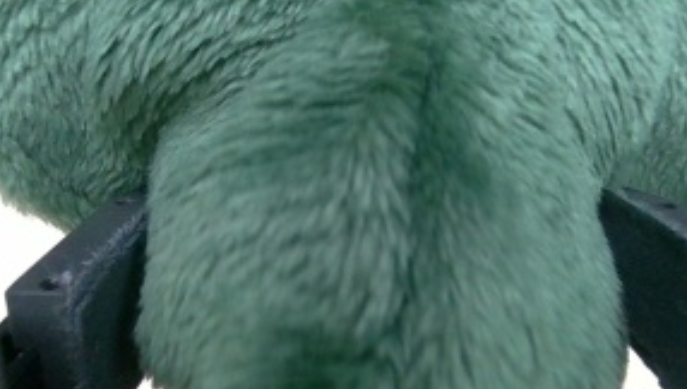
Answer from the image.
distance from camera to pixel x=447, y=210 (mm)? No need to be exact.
66 millimetres.
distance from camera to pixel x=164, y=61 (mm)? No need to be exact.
79 millimetres.
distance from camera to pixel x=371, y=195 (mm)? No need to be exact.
65 millimetres.
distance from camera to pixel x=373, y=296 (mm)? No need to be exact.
61 millimetres.
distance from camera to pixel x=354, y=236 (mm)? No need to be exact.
63 millimetres.
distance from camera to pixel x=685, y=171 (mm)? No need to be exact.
95 millimetres.
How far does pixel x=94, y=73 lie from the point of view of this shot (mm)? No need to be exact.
It's roughly 83 millimetres from the lens.
